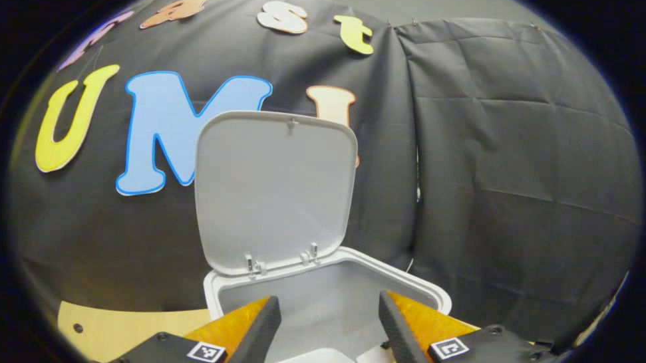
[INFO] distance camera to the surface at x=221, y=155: 209 mm.
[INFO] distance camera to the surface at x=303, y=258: 285 mm.
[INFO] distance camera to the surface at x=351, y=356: 280 mm.
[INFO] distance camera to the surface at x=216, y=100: 456 mm.
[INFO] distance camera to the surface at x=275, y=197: 255 mm.
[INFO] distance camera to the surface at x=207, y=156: 199 mm.
